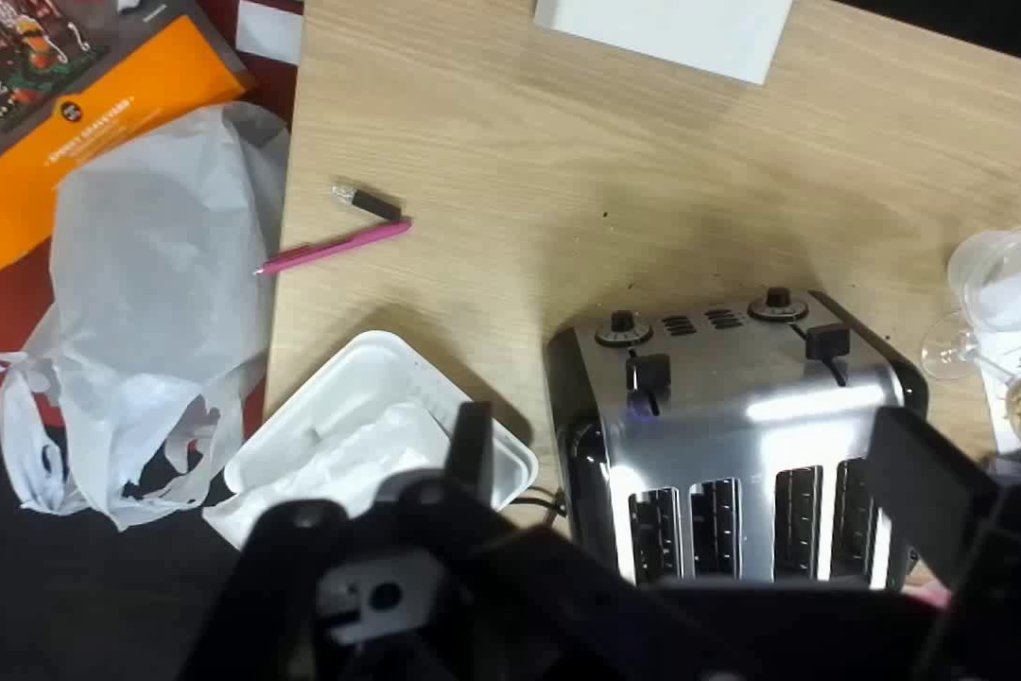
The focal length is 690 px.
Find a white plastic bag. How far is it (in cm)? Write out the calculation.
Location: (144, 353)
Edge pixels: (90, 506), (174, 121)
Size in pixels = √((174 - 90)² + (506 - 121)²) = 394 px
True size ≈ 34.0 cm
Distance = focal length × true size / size in pixels = 690 × 34.0 / 394 = 59.5 cm
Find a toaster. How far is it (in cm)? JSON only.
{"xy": [715, 400], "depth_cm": 52.7}
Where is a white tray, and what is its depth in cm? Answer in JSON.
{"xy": [379, 375], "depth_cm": 63.7}
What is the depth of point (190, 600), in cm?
163.4
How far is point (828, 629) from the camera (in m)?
0.088
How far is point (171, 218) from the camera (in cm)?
62.0
